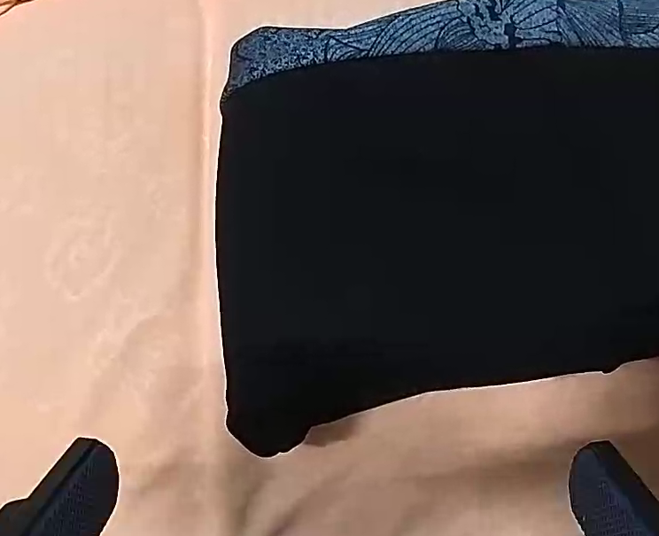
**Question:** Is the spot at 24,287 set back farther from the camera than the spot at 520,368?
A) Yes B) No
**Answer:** A)

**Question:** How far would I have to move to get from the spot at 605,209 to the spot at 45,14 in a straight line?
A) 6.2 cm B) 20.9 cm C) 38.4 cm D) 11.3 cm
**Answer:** C)

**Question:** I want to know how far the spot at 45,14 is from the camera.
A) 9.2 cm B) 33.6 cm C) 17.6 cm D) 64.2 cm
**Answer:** B)

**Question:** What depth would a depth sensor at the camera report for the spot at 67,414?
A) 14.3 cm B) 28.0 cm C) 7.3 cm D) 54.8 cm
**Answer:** B)

